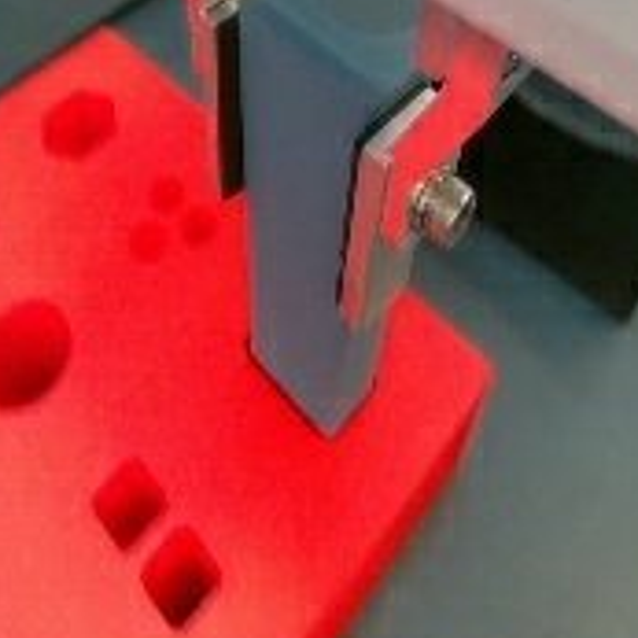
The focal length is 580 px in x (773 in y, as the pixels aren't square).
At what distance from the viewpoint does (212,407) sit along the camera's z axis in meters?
0.19

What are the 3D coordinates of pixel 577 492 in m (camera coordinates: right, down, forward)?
(0.103, 0.052, 0.239)

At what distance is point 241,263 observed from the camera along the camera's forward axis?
0.22 meters

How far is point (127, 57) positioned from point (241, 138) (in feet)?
0.53

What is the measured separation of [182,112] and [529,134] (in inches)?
6.13

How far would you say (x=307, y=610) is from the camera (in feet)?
0.53

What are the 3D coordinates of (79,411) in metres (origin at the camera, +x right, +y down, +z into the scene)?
(-0.081, 0.023, 0.187)

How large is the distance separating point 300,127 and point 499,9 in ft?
0.21

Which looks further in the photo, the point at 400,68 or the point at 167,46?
the point at 167,46

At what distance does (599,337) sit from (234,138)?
0.20m

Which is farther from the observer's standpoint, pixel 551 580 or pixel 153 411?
pixel 551 580

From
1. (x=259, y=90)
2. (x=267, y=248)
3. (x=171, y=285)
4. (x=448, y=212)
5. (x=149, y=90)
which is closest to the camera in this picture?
(x=448, y=212)

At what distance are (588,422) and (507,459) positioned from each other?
0.129ft

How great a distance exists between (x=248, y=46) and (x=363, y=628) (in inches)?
6.13

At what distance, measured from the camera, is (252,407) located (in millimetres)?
192

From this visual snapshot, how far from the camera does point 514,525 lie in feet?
0.76

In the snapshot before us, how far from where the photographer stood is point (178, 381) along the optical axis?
0.20 m

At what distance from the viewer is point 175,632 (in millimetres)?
157

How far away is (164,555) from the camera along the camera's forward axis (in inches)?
6.71

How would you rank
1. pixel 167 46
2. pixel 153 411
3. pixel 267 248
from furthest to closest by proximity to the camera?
pixel 167 46
pixel 153 411
pixel 267 248

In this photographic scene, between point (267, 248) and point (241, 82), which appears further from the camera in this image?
point (267, 248)

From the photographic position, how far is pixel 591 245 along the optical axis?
0.892 feet

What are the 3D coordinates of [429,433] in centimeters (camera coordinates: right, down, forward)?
(3.6, 2.8, 19.1)
